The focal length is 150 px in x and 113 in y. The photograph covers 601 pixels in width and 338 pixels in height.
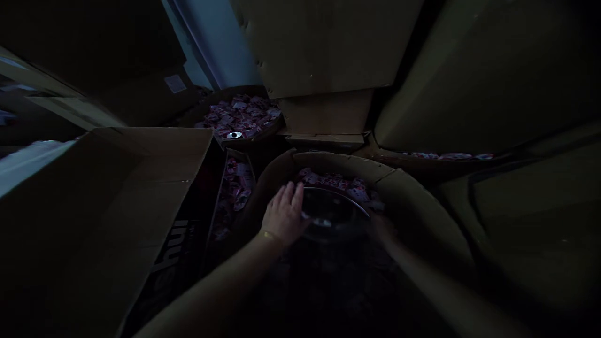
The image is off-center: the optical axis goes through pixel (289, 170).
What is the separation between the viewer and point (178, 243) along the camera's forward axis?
25.1cm

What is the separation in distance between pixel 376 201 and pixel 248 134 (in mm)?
644

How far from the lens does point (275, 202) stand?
29.6 cm

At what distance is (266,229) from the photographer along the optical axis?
24.9 cm

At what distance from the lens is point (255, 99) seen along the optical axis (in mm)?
947

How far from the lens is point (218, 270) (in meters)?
0.199

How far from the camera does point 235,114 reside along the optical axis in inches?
33.18

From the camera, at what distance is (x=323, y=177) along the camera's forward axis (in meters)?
0.696

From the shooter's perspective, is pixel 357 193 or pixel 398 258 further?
pixel 357 193

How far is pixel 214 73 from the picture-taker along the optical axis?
3.414ft

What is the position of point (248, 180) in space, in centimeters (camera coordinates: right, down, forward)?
(-14.2, 4.6, 50.9)

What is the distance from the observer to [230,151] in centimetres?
56.5

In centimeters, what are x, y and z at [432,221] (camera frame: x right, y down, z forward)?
(38.1, 18.1, 39.6)

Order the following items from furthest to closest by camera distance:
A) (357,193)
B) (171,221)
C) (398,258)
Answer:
(357,193)
(398,258)
(171,221)

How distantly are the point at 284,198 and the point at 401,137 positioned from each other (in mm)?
562

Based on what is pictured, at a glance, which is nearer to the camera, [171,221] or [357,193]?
[171,221]

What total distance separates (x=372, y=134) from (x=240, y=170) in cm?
54.0

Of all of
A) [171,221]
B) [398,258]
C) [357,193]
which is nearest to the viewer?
[171,221]

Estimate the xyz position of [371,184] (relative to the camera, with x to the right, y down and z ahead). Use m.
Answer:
(0.351, 0.083, 0.641)

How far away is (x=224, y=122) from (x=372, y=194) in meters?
0.852

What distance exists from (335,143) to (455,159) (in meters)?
0.379

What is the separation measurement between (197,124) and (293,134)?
531 mm

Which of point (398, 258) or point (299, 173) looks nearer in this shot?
point (398, 258)
